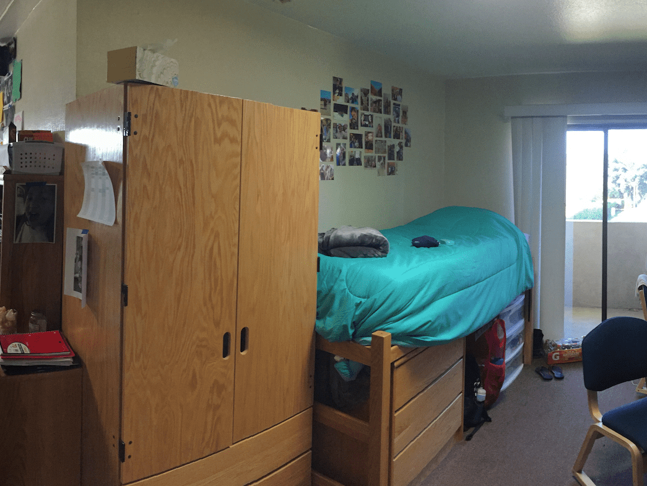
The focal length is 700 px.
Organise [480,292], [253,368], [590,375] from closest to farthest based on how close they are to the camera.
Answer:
[253,368] < [590,375] < [480,292]

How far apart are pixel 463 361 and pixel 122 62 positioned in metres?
2.58

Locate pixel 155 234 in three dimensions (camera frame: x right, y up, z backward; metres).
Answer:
(-0.57, 0.03, -2.35)

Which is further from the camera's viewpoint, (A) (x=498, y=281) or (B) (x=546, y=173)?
(B) (x=546, y=173)

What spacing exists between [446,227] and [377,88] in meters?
1.14

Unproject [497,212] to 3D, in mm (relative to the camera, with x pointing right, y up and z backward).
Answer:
(1401, 246, -5940)

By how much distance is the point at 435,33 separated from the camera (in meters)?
4.31

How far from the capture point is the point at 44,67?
330cm

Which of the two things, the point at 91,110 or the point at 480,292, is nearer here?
the point at 91,110

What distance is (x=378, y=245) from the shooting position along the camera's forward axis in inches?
141

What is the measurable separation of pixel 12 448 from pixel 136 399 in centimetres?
60

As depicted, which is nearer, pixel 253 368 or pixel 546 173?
pixel 253 368

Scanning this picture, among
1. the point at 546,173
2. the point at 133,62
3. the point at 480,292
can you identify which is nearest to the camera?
the point at 133,62

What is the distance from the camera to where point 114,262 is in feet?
7.68

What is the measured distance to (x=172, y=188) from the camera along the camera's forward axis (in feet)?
7.81

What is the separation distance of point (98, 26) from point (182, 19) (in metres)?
0.45

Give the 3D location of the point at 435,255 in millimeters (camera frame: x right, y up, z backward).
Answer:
(579, -67, -3804)

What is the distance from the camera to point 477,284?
3934mm

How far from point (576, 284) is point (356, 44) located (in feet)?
13.8

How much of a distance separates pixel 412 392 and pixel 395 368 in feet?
0.90

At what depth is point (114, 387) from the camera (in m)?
2.37

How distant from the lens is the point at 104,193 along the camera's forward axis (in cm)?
237

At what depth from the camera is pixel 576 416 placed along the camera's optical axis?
4517 mm
